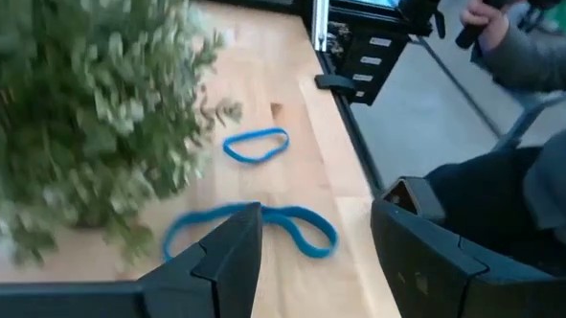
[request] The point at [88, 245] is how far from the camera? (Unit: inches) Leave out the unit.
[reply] 9.1
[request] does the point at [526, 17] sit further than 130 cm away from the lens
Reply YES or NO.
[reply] YES.
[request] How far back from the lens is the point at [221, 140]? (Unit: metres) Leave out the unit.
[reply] 0.327
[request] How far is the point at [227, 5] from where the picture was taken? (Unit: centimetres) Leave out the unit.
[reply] 52.7
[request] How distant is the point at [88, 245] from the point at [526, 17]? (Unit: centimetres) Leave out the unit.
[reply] 436.6
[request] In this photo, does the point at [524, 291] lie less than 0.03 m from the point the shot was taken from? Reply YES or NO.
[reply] NO.
